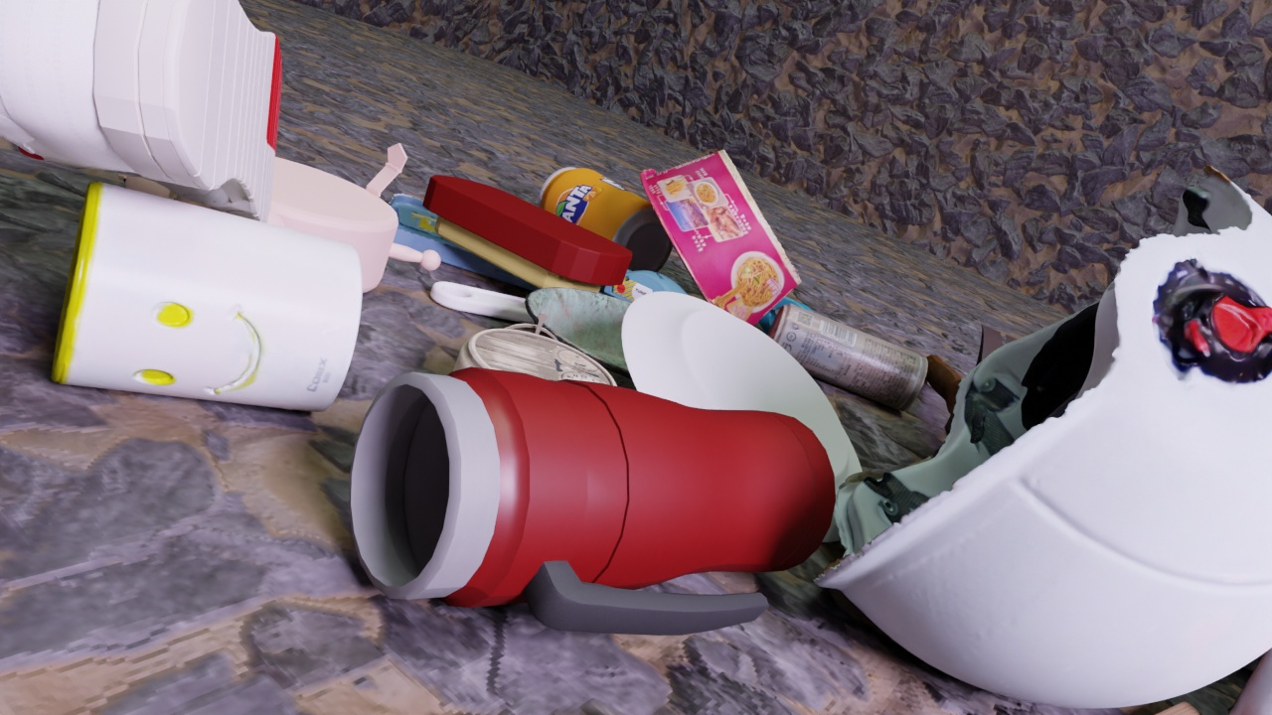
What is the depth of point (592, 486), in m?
0.324
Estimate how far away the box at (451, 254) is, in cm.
78.4
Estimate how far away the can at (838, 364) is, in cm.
81.2
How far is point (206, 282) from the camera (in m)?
0.351
